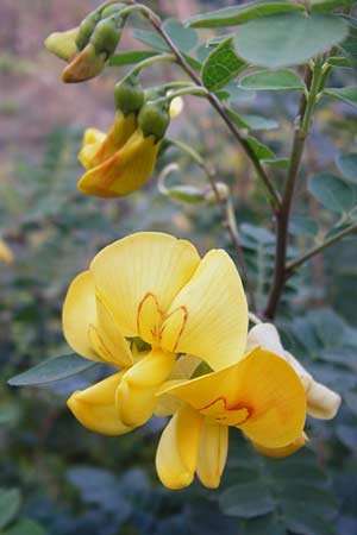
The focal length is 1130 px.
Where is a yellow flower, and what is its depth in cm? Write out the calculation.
Position in the image: (154, 315)
Edges: (73, 410), (213, 251)
Size in the image = √((213 − 73)² + (410 − 251)²) = 212 px
Actual size ≈ 3.0 cm
Distance from the camera = focal length × actual size ÷ size in the image = 1130 × 3.0 ÷ 212 = 16.0 cm
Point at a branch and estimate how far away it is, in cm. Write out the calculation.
Position in the image: (219, 109)
Edges: (133, 2), (279, 205)
Size in the image = √((279 − 133)² + (205 − 2)²) = 250 px
Actual size ≈ 4.1 cm
Distance from the camera = focal length × actual size ÷ size in the image = 1130 × 4.1 ÷ 250 = 18.5 cm
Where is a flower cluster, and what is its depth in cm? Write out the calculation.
Position in the image: (185, 357)
Edges: (89, 269), (292, 452)
Size in the image = √((292 − 89)² + (452 − 269)²) = 273 px
Actual size ≈ 3.8 cm
Distance from the camera = focal length × actual size ÷ size in the image = 1130 × 3.8 ÷ 273 = 15.7 cm
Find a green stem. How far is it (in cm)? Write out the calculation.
Position in the image: (290, 182)
Edges: (269, 318), (319, 58)
Size in the image = √((319 − 269)² + (318 − 58)²) = 265 px
Actual size ≈ 4.2 cm
Distance from the camera = focal length × actual size ÷ size in the image = 1130 × 4.2 ÷ 265 = 17.9 cm
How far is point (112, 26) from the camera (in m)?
0.173
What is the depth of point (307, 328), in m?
0.234
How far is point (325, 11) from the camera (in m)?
0.149
